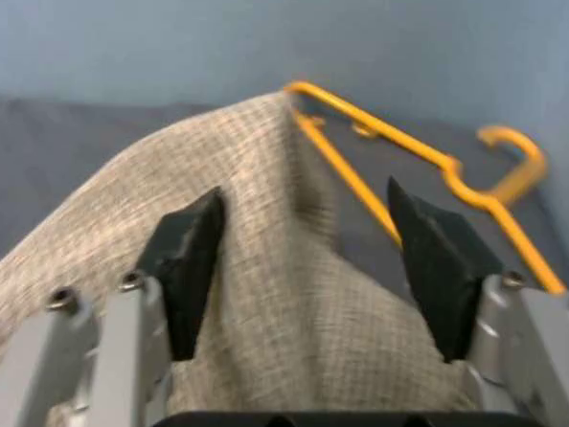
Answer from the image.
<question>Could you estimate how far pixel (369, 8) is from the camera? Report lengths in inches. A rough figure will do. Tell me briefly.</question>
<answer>The depth of pixel (369, 8) is 13 inches.</answer>
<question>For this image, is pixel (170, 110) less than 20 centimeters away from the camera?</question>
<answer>No.</answer>
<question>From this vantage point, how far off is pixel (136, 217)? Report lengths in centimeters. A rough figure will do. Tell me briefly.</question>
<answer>From the viewpoint of this photo, pixel (136, 217) is 15 centimeters away.</answer>
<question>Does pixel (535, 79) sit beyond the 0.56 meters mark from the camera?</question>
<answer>No.</answer>
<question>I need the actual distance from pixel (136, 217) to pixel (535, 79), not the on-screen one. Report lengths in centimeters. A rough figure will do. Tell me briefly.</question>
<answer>Between pixel (136, 217) and pixel (535, 79), the distance is 39 centimeters.</answer>
